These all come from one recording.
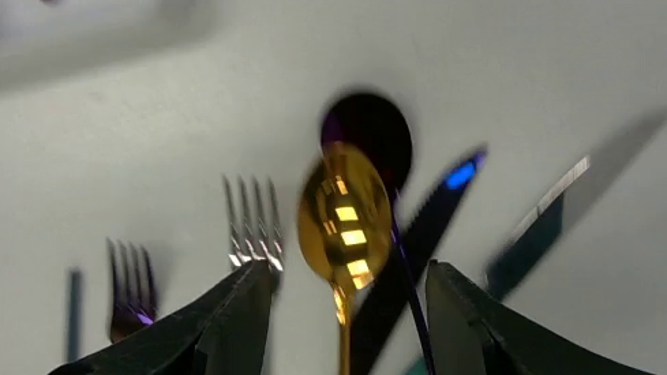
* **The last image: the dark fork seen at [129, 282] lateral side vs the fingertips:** left
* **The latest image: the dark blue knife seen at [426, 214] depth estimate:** 9 inches
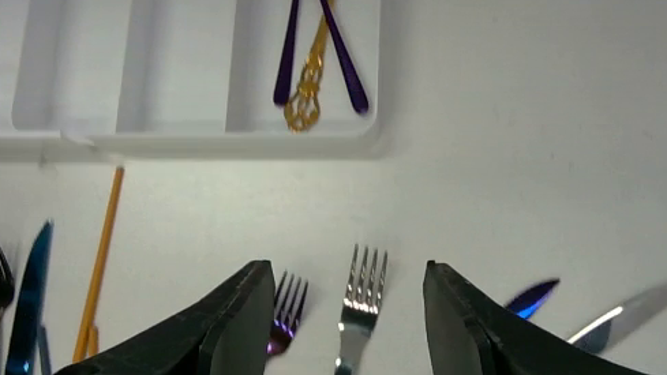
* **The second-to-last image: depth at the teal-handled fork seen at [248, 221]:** 10 inches
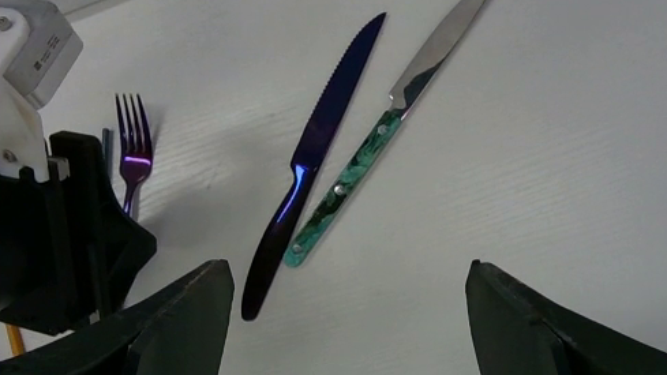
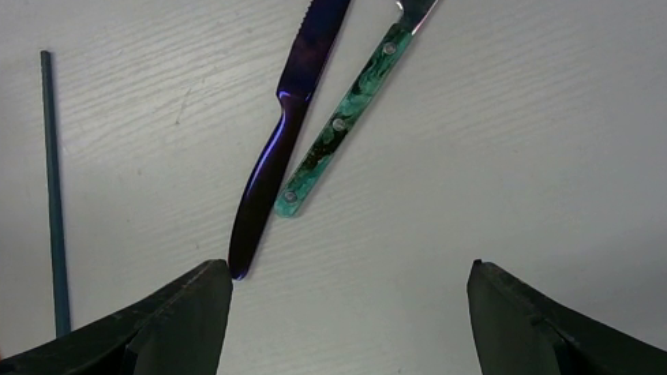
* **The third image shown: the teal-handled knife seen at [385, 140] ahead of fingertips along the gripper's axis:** 6 inches
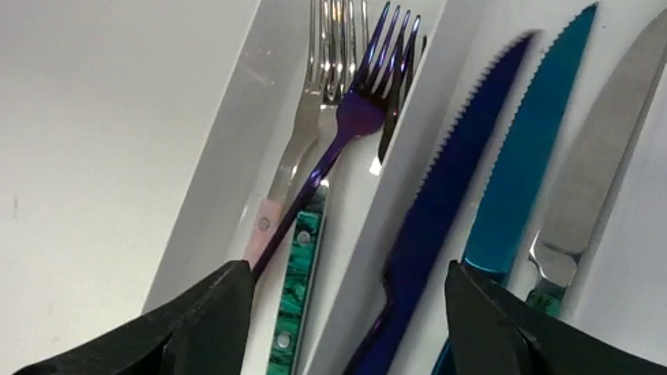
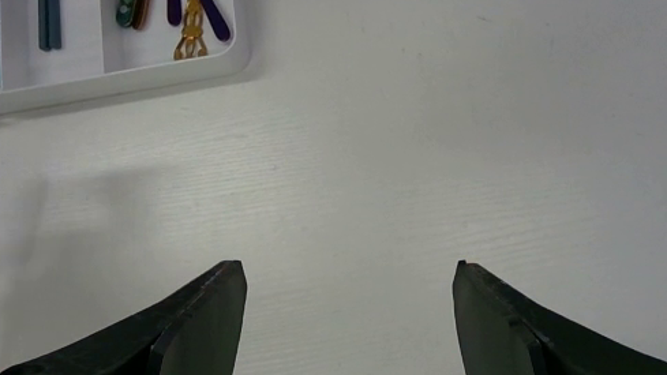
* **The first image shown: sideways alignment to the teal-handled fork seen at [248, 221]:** 2 inches to the left
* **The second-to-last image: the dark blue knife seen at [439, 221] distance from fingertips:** 3 inches
